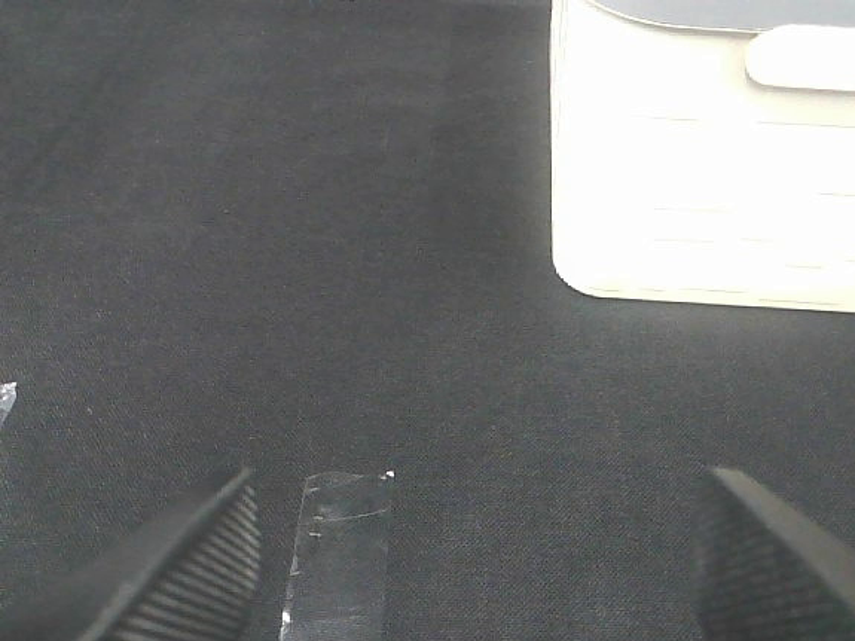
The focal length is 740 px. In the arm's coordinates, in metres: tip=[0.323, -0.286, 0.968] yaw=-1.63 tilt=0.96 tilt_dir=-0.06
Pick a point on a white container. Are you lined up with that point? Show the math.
White container: at (744, 165)
Spot straight below the gripper: below the picture
Error right in the picture: about 0.139 m
Error up in the picture: about 0.236 m
Picture right, in the arm's axes = (cos(yaw), sin(yaw)) = (cos(-1.63), sin(-1.63)) = (-0.059, -0.998)
Picture up, in the arm's axes = (-sin(yaw), cos(yaw)) = (0.998, -0.059)
Move = error right * picture right + error up * picture up = 0.139 * (-0.059, -0.998) + 0.236 * (0.998, -0.059) = (0.227, -0.153) m
Goal = tip + move = (0.323, -0.286) + (0.227, -0.153) = (0.550, -0.439) m
Length of the move = sqrt(0.227^2 + (-0.153)^2) = 0.274 m
Lined up (within 0.02 m)? 0.274 >= 0.02, so no
